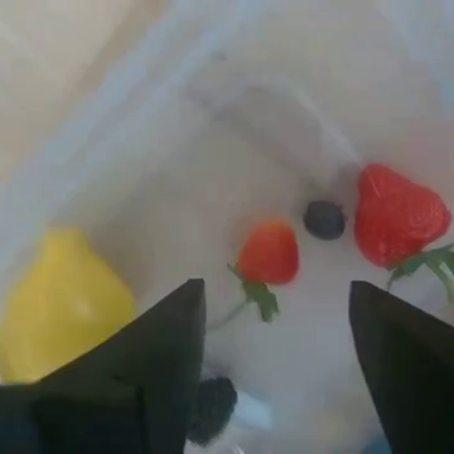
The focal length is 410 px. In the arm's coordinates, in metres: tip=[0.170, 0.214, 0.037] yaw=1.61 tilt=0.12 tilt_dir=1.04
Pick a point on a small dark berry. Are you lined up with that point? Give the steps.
Small dark berry: pixel (323, 220)
Where the gripper would land: (262, 223)
Offset right in the picture ~ 0.022 m
Offset up in the picture ~ 0.001 m
Picture right, in the arm's axes = (cos(yaw), sin(yaw)) = (cos(1.61), sin(1.61)) = (-0.039, 0.999)
Picture up, in the arm's axes = (-sin(yaw), cos(yaw)) = (-0.999, -0.039)
Move = offset right * picture right + offset up * picture up = 0.022 * (-0.039, 0.999) + 0.001 * (-0.999, -0.039) = (-0.002, 0.022) m
Goal = tip + move = (0.170, 0.214) + (-0.002, 0.022) = (0.168, 0.236) m
Length of the move = sqrt((-0.002)**2 + 0.022**2) = 0.022 m
Lined up (within 0.02 m)? 0.022 >= 0.02, so no
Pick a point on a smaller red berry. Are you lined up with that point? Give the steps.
Smaller red berry: pixel (267, 252)
Where the gripper would land: (262, 223)
Offset right in the picture ~ 0.002 m
Offset up in the picture ~ -0.009 m
Picture right, in the arm's axes = (cos(yaw), sin(yaw)) = (cos(1.61), sin(1.61)) = (-0.039, 0.999)
Picture up, in the arm's axes = (-sin(yaw), cos(yaw)) = (-0.999, -0.039)
Move = offset right * picture right + offset up * picture up = 0.002 * (-0.039, 0.999) + (-0.009) * (-0.999, -0.039) = (0.009, 0.002) m
Goal = tip + move = (0.170, 0.214) + (0.009, 0.002) = (0.179, 0.216) m
Length of the move = sqrt(0.009**2 + 0.002**2) = 0.009 m
Lined up (within 0.02 m)? 0.009 < 0.02, so yes
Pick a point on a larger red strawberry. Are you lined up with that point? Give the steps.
Larger red strawberry: pixel (397, 216)
Where the gripper would land: (262, 223)
Offset right in the picture ~ 0.040 m
Offset up in the picture ~ 0.010 m
Picture right, in the arm's axes = (cos(yaw), sin(yaw)) = (cos(1.61), sin(1.61)) = (-0.039, 0.999)
Picture up, in the arm's axes = (-sin(yaw), cos(yaw)) = (-0.999, -0.039)
Move = offset right * picture right + offset up * picture up = 0.040 * (-0.039, 0.999) + 0.010 * (-0.999, -0.039) = (-0.012, 0.040) m
Goal = tip + move = (0.170, 0.214) + (-0.012, 0.040) = (0.158, 0.254) m
Length of the move = sqrt((-0.012)**2 + 0.040**2) = 0.042 m
Lined up (within 0.02 m)? 0.042 >= 0.02, so no
